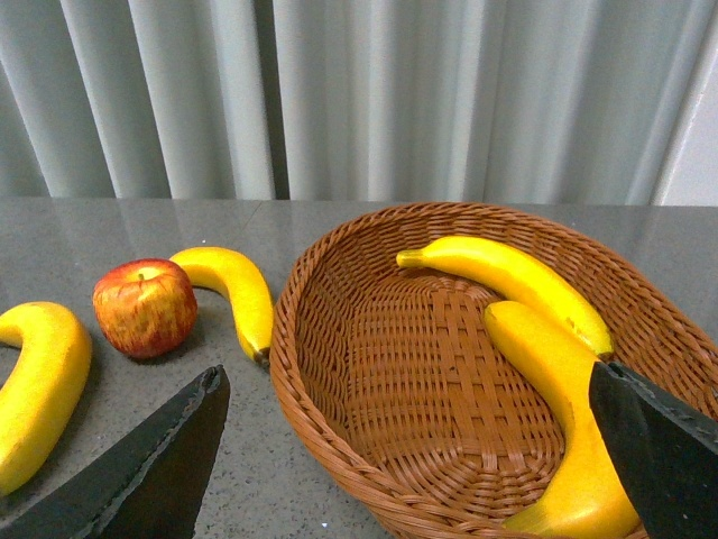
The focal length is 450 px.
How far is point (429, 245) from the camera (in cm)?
41.6
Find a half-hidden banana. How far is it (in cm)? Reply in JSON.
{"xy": [561, 417], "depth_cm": 25.7}
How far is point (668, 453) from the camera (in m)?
0.077
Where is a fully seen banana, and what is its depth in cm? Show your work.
Position in the image: (511, 275)
Edge pixels: (429, 244), (605, 323)
Size in the image = √((605 - 429)² + (323 - 244)²) = 193 px
True size ≈ 16.2 cm
Depth = focal length · true size / size in the image = 450 · 16.2 / 193 = 37.8 cm
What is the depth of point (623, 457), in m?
0.089
